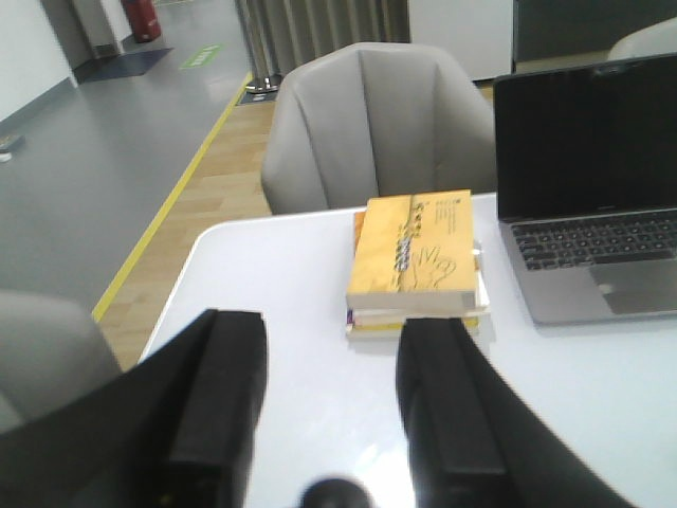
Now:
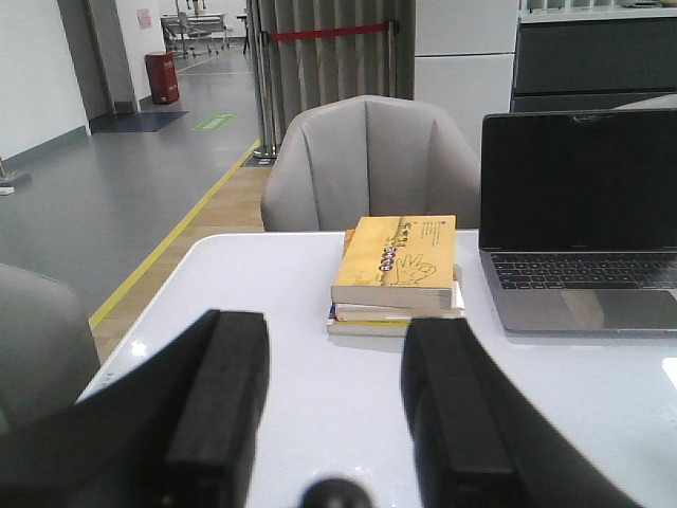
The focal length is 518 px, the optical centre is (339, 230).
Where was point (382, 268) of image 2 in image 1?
[398, 267]
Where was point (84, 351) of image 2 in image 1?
[104, 366]
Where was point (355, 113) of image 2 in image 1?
[350, 66]
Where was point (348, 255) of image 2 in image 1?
[360, 251]
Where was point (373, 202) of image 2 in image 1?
[379, 161]
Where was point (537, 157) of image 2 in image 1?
[557, 117]
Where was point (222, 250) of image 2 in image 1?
[227, 243]
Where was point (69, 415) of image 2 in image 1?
on the gripper
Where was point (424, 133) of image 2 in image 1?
[426, 81]
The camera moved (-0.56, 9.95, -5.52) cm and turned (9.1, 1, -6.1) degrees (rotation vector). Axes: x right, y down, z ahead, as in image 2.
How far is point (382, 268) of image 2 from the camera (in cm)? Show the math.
Same point in image 1: (398, 267)
Lens distortion: small
With the camera's turn undone = (398, 267) rotated by (-9.1, -1, 6.1) degrees = (381, 357)
Shift in y = 357 - 268 = 89 px
Pixels from centre = 357 - 230 = 127 px
Depth = (focal length * move down - pixels from centre * move ahead) / shift = (518 * 9.95 - 127 * (-5.52)) / 89 = (5154.1 - (-701.04)) / 89 = 5855.14 / 89 = 65.8 cm
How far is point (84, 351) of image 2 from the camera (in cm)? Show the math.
Same point in image 1: (104, 366)
Lens distortion: small
With the camera's turn undone = (104, 366) rotated by (-9.1, -1, 6.1) degrees = (62, 431)
Shift in y = 431 - 351 = 80 px
Pixels from centre = 431 - 230 = 201 px
Depth = (focal length * move down - pixels from centre * move ahead) / shift = (518 * 9.95 - 201 * (-5.52)) / 80 = (5154.1 - (-1109.52)) / 80 = 6263.62 / 80 = 78.3 cm
